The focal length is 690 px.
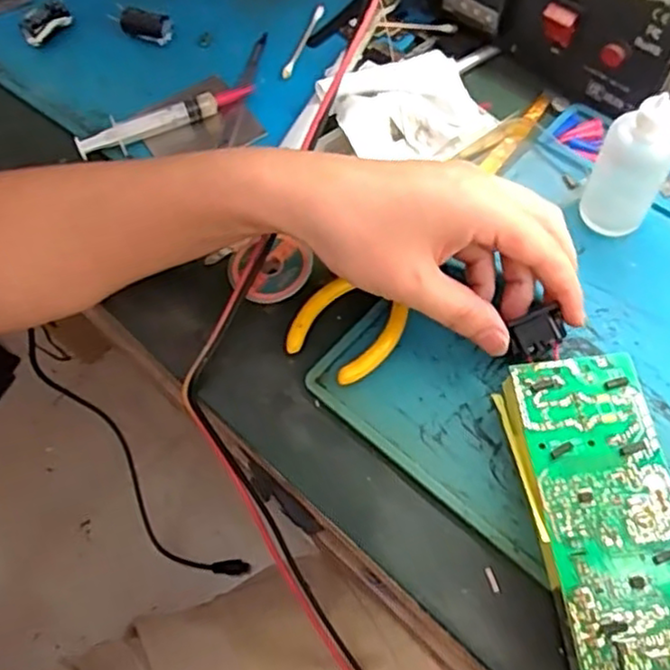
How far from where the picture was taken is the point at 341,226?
0.983 feet

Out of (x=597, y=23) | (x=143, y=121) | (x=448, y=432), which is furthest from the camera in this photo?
(x=143, y=121)

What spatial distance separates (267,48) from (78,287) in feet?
0.720

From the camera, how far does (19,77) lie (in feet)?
1.563

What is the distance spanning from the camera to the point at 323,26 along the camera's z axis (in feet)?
1.543

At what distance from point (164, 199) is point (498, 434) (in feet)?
0.629

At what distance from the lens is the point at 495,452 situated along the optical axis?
32.6 cm

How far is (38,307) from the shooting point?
0.366 metres

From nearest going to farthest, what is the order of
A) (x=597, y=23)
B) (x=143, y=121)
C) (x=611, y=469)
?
(x=611, y=469) < (x=597, y=23) < (x=143, y=121)

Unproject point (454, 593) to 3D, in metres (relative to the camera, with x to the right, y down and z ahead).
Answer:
(0.052, 0.113, 0.300)

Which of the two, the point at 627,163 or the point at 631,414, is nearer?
the point at 631,414

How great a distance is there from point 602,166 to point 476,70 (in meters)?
0.134

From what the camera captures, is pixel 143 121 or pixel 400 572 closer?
pixel 400 572

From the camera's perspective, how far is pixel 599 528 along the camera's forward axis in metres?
0.284

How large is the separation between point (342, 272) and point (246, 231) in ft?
0.165

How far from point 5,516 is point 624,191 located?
1.080m

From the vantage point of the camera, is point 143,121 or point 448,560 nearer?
point 448,560

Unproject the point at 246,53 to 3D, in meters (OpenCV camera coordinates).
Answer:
(-0.060, -0.191, 0.468)

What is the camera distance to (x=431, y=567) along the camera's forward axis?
1.002 ft

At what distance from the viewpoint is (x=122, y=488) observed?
113.1cm

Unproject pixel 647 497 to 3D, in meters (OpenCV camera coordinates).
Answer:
(0.131, 0.068, 0.289)

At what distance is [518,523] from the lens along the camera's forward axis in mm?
311

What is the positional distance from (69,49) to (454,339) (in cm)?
34.2
